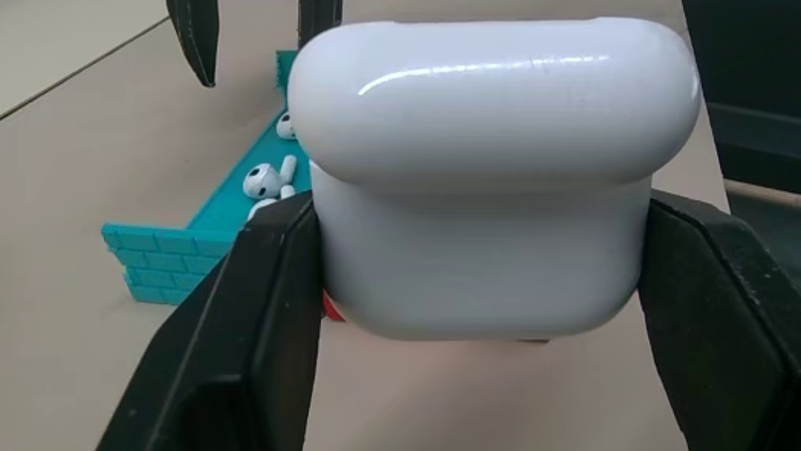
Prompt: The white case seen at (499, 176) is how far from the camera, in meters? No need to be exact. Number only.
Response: 0.07

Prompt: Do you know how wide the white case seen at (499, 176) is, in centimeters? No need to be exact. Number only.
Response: 5

